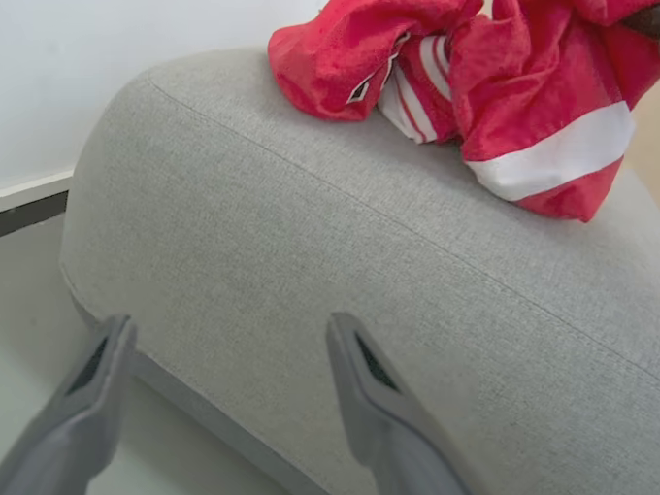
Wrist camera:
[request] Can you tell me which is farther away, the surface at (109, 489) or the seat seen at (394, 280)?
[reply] It would be the surface at (109, 489).
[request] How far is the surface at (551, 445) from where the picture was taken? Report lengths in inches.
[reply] Maybe 12.5 in.
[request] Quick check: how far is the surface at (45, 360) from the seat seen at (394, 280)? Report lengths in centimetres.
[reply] Estimated: 39.0 cm.
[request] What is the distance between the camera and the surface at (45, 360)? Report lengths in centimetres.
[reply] Estimated at 46.1 cm.
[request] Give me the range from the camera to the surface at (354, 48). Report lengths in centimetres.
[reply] It's roughly 34.8 cm from the lens.
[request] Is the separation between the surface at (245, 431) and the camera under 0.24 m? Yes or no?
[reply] no
